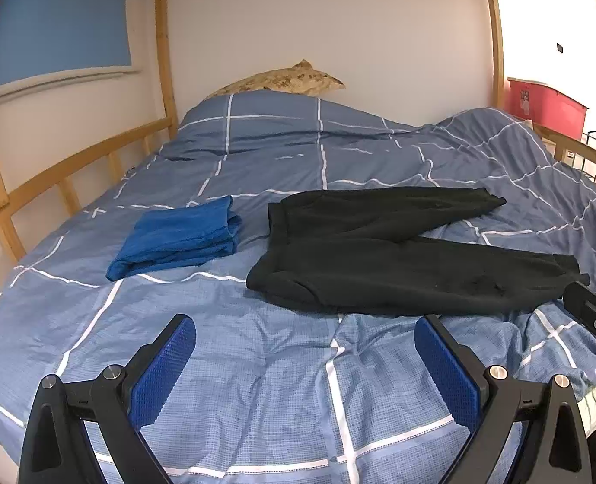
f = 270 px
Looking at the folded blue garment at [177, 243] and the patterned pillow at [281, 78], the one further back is the patterned pillow.
